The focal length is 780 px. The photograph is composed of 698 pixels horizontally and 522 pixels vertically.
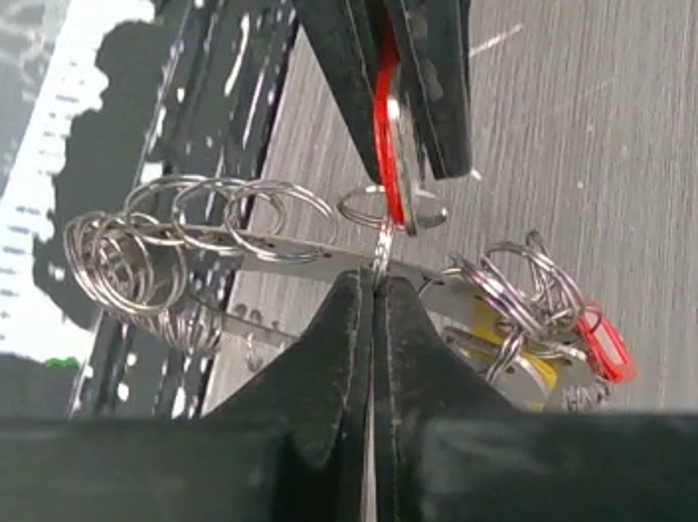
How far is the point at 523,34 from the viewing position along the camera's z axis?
442mm

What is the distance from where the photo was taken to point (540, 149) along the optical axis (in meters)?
0.427

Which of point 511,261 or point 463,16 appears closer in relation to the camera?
point 463,16

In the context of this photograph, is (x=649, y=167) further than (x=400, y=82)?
Yes

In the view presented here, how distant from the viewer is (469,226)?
0.418 metres

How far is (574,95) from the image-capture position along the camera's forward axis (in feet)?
1.424

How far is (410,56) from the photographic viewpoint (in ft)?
0.365

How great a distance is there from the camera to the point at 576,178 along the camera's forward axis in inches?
16.66

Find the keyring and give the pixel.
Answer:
(188, 234)

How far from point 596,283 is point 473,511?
398mm

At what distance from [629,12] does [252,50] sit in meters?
0.225

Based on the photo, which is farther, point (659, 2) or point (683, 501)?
point (659, 2)

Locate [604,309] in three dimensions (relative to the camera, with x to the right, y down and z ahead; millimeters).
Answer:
(135, 25, 407)

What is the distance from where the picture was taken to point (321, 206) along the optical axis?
41.7cm

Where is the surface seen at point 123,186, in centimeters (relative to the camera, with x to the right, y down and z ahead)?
(-12.0, -4.0, 42.0)

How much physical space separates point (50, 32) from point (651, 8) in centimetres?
35.2

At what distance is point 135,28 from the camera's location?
44.0 centimetres
